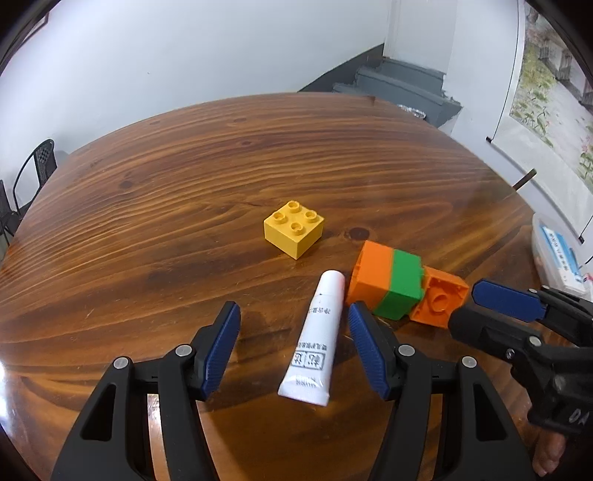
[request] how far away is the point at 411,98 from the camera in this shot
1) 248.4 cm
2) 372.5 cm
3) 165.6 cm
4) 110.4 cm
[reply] 4
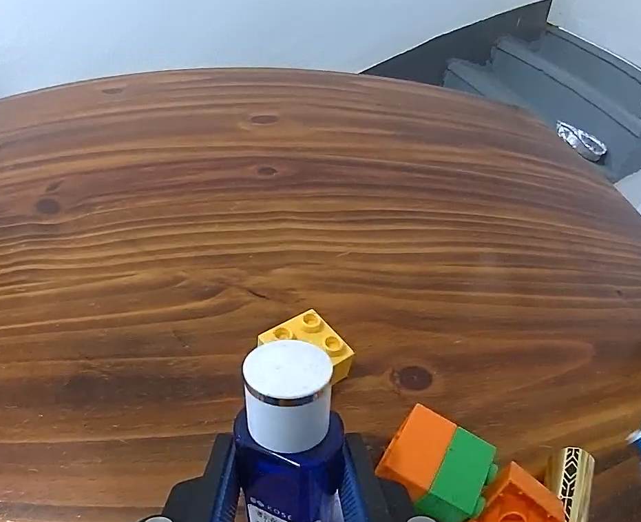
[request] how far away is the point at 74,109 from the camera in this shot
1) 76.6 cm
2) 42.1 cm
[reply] 2
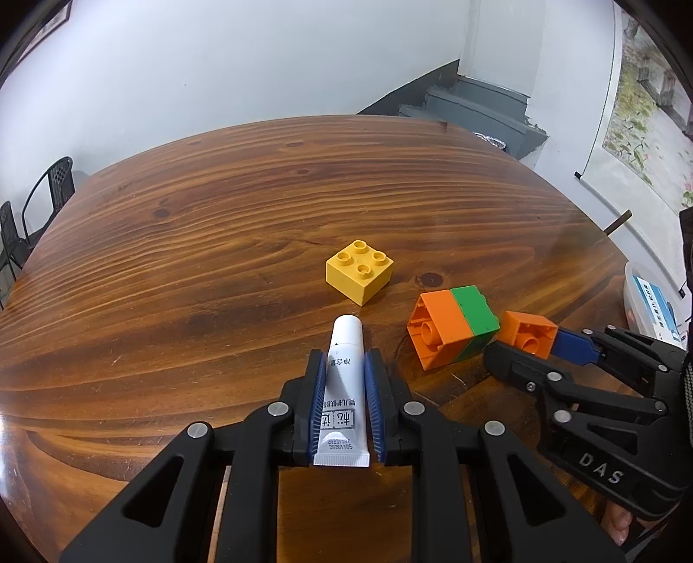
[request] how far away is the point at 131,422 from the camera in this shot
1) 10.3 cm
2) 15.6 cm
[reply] 1
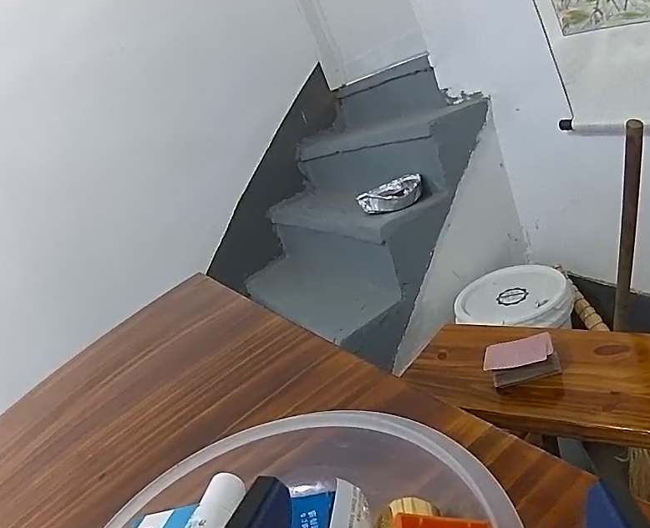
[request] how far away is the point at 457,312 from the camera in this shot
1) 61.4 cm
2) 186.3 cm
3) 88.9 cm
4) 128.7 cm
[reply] 4
